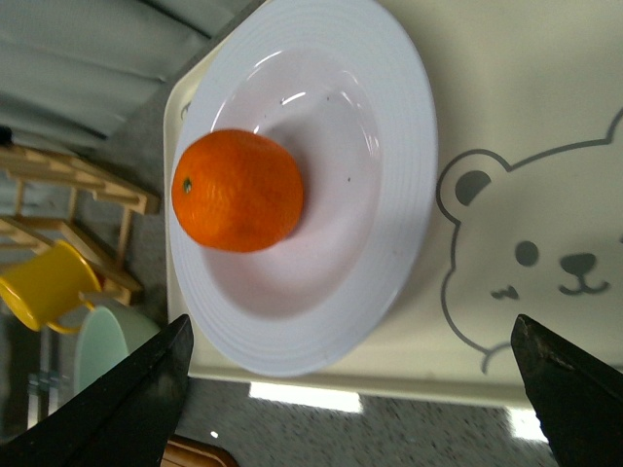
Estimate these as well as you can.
How far from the camera would you say the plate located at (389, 146) is, in cm? Number only.
17.7
Guess how far the orange located at (238, 191) is from the lens. Answer in cm. Number only.
19.3
how far the plate located at (389, 146) from the spot at pixel (496, 24)
Answer in cm. Number only.
6.9
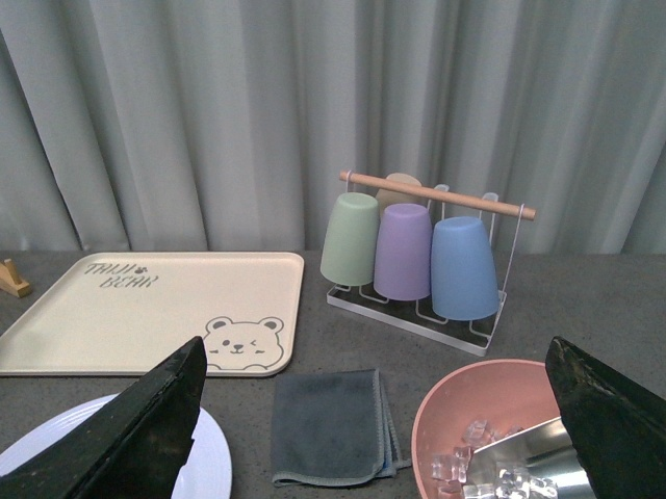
How far from the camera would you say the spot at pixel (68, 391) is, in cm? Number only.
47.8
Guess how far the spot at pixel (450, 270) is from the lens. Answer in cm. Number only.
47.5
how far the pink ice bowl located at (489, 438) from the spot at pixel (256, 141)
Answer in cm. Number only.
50.4
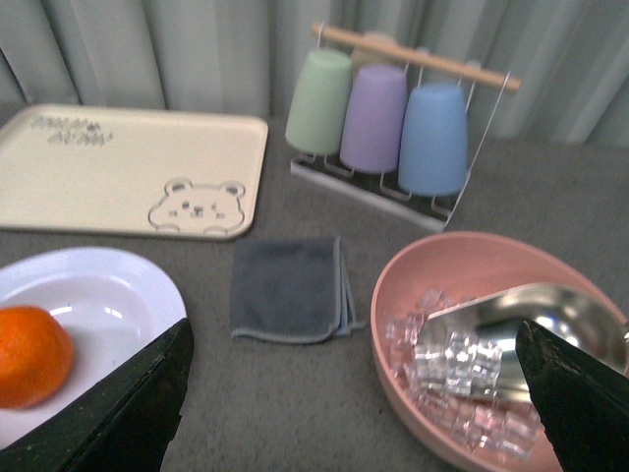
How far from the camera would you say the spot at pixel (575, 45) is, in cm? Number only.
61.0
Guess how far the pink bowl located at (408, 296) is from the lens. Answer in cm. Number only.
36.4
how far the plate located at (109, 296) from the spot at pixel (183, 213)
Answer in cm. Number only.
14.0
